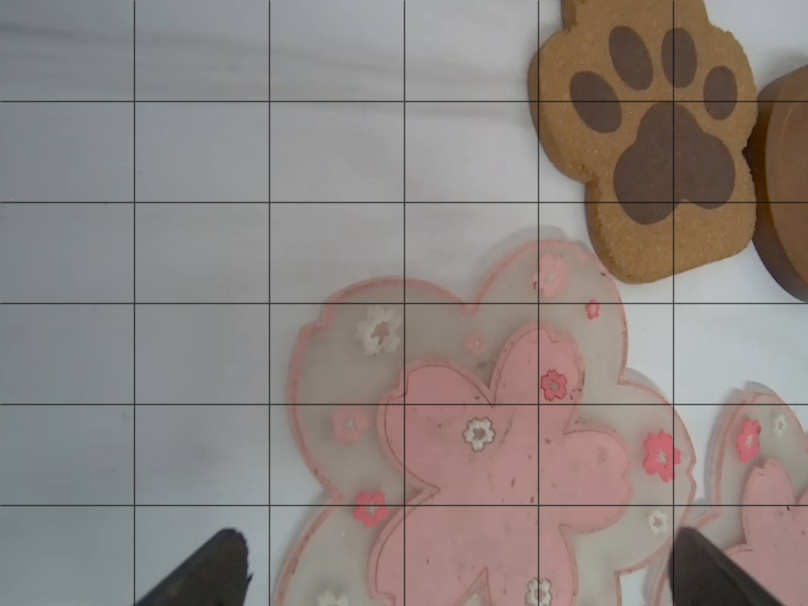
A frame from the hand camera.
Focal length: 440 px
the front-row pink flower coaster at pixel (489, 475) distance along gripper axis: 4.5 cm
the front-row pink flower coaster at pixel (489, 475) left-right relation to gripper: Right
